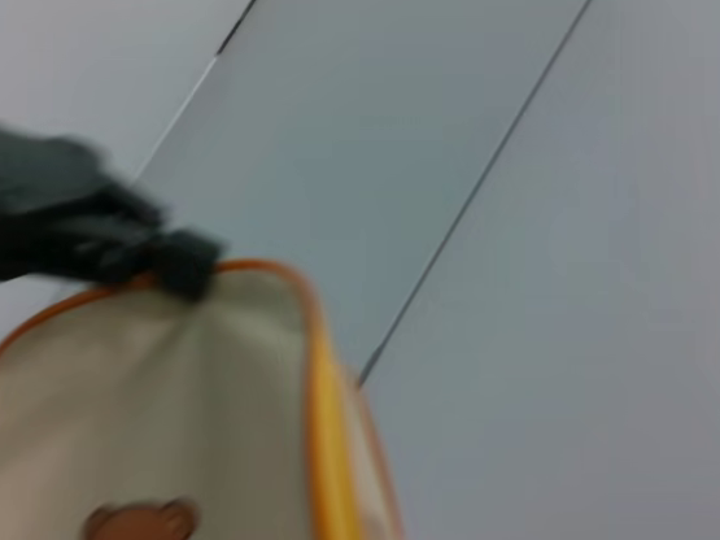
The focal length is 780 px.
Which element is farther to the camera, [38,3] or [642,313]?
[38,3]

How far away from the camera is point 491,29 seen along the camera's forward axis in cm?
67.4

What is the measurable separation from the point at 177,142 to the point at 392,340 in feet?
1.19

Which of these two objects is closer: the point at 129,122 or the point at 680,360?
the point at 680,360

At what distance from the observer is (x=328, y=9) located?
2.566ft

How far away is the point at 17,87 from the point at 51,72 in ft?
0.12

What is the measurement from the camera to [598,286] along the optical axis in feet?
1.78

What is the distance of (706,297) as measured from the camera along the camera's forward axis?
0.50 metres

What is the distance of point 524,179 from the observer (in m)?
0.60

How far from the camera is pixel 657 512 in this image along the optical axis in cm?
47.2

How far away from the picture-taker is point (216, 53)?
2.867ft

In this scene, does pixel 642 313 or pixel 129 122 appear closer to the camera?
pixel 642 313

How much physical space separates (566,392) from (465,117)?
0.25m

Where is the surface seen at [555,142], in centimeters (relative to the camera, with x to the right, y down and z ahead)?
(15.0, -9.8, 60.2)

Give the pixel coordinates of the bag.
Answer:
(140, 404)

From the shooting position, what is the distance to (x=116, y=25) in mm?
805

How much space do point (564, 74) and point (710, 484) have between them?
32.4 centimetres

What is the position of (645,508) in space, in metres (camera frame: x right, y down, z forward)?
(0.172, 0.143, 0.476)
